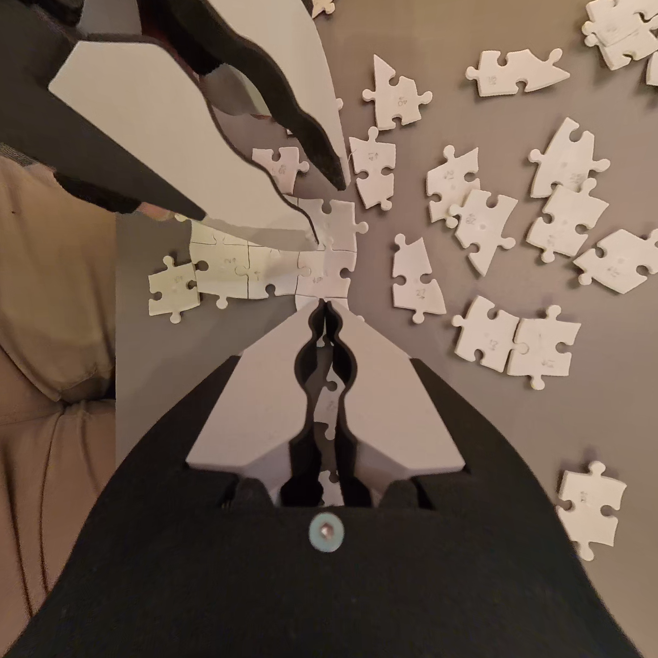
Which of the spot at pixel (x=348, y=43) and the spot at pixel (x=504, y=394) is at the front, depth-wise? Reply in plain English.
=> I'd say the spot at pixel (x=504, y=394).
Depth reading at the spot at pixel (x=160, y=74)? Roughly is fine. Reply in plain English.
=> Approximately 3 inches.
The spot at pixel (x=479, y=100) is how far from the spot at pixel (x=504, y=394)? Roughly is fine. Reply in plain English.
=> Roughly 6 inches.
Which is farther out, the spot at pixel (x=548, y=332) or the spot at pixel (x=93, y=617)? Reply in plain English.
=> The more distant is the spot at pixel (x=548, y=332).
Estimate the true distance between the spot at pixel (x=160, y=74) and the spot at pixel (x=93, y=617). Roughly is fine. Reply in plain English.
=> 4 inches or so.
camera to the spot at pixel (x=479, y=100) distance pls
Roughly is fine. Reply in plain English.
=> Approximately 6 inches.
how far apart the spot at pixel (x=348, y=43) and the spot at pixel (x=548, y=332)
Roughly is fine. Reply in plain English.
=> Around 7 inches, point to point.
